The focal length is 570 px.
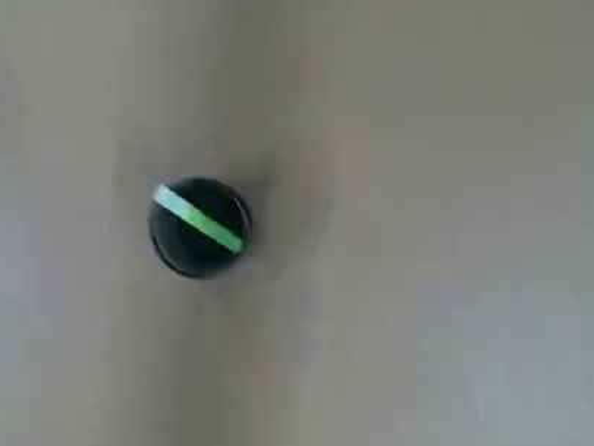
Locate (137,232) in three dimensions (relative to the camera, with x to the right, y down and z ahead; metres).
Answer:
(-0.170, 0.011, 0.594)

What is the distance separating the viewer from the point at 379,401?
0.59m

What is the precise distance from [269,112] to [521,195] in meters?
0.27

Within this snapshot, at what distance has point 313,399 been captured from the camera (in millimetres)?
594

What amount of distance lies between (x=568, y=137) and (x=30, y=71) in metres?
0.55

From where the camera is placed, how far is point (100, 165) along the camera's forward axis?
0.59m

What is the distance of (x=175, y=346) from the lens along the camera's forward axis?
59.5cm

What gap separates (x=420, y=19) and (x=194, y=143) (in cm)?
25.5

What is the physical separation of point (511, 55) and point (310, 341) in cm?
34.6

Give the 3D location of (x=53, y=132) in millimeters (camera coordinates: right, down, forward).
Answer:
(-259, -95, 593)

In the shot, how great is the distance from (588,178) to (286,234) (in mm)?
302

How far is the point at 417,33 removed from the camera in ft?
1.92

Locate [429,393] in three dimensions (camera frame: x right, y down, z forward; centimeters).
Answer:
(13.7, 17.9, 59.1)

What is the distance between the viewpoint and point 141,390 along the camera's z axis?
23.46 inches

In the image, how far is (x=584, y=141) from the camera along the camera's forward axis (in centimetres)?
58.2

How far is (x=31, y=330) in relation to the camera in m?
0.60

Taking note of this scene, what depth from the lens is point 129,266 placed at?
59.4cm
